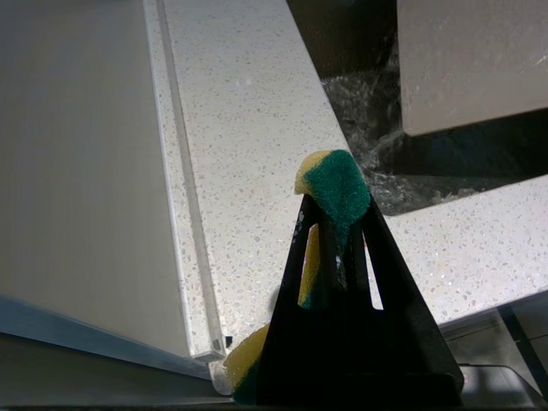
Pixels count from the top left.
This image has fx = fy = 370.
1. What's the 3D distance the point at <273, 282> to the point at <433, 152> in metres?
0.45 metres
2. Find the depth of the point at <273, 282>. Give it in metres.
0.31 metres
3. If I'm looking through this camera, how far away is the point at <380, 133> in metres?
0.65 metres
